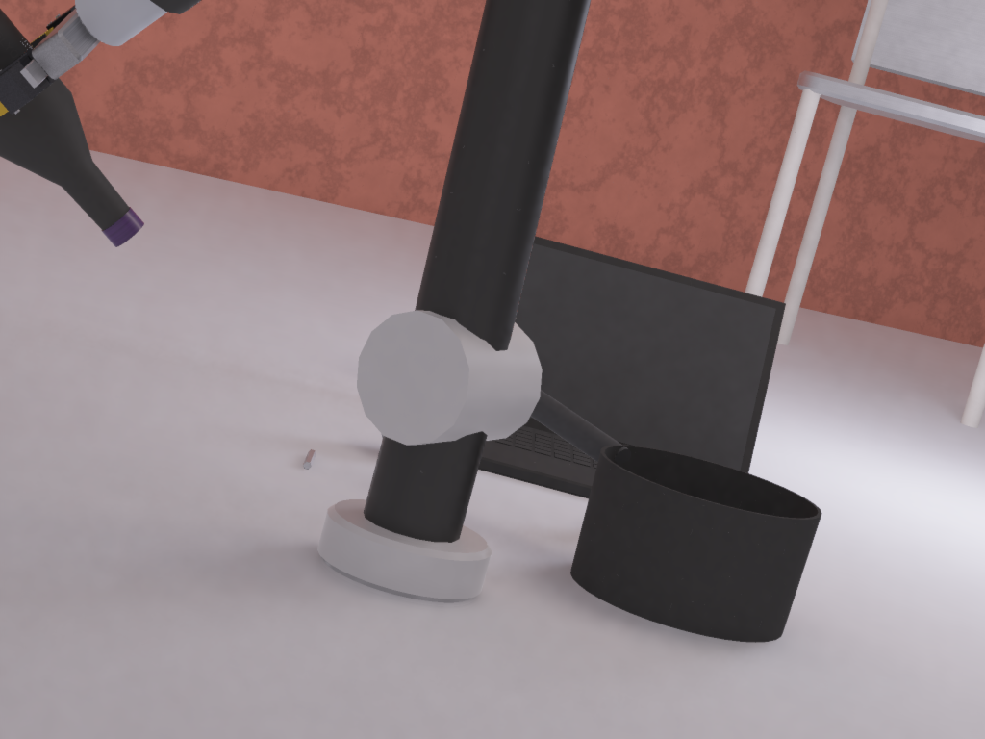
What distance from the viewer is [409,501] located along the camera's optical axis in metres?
1.341

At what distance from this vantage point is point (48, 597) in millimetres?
1136

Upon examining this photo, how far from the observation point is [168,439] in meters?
1.596

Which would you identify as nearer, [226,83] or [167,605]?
[167,605]

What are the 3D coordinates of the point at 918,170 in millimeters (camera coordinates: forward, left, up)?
(4513, -951, 444)

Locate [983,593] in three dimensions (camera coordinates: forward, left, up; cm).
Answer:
(185.5, -45.1, -20.5)

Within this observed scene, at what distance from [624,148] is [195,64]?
93.6cm

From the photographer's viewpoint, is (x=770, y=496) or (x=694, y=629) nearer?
(x=694, y=629)

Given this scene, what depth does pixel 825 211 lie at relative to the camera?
3546mm

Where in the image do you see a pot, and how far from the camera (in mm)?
[686,537], 1425 mm

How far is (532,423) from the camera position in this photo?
79.12 inches

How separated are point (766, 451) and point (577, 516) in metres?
0.664

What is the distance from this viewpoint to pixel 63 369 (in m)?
1.753

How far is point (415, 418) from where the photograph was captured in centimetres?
131.9

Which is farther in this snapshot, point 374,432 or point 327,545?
point 374,432

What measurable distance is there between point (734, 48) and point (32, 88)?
291.0 cm

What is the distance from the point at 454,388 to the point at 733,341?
796 millimetres

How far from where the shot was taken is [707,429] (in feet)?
6.638
